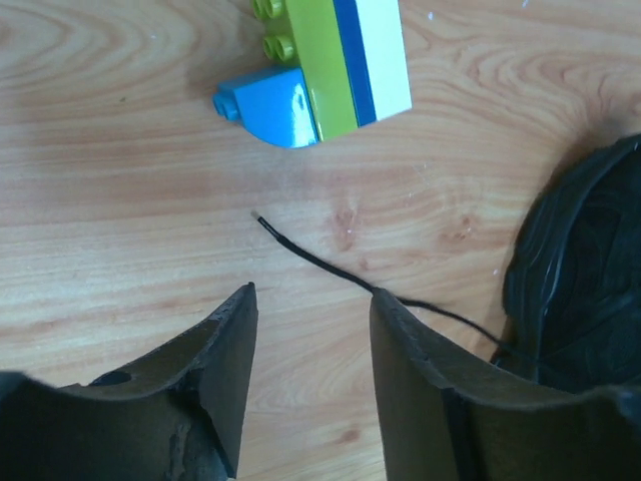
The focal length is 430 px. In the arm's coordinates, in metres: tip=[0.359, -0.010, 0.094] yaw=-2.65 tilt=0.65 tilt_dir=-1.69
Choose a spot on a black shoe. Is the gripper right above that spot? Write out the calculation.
Black shoe: at (600, 281)
Where the gripper would land: (248, 222)
Gap right in the image ~ 0.219 m
Gap up in the image ~ -0.051 m
Image right, in the arm's axes = (cos(yaw), sin(yaw)) = (cos(-2.65), sin(-2.65)) = (-0.882, -0.472)
Image up, in the arm's axes = (-sin(yaw), cos(yaw)) = (0.472, -0.882)
Move = gap right * image right + gap up * image up = 0.219 * (-0.882, -0.472) + (-0.051) * (0.472, -0.882) = (-0.217, -0.058) m
New position = tip + move = (0.359, -0.010) + (-0.217, -0.058) = (0.142, -0.068) m
Distance to move = sqrt((-0.217)**2 + (-0.058)**2) = 0.225 m
Lined up (within 0.02 m)? 0.225 >= 0.02, so no
